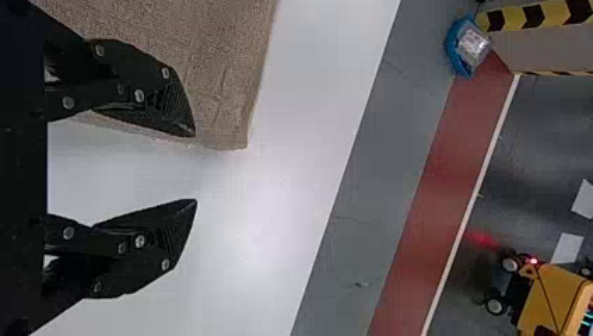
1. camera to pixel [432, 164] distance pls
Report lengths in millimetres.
2022
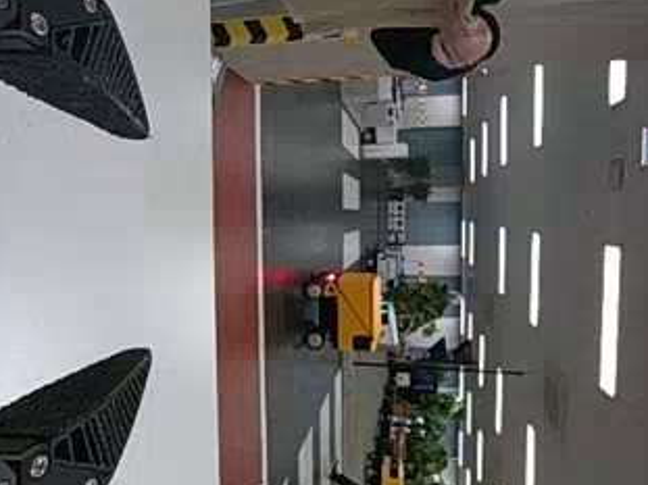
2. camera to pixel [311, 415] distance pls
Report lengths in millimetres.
4827
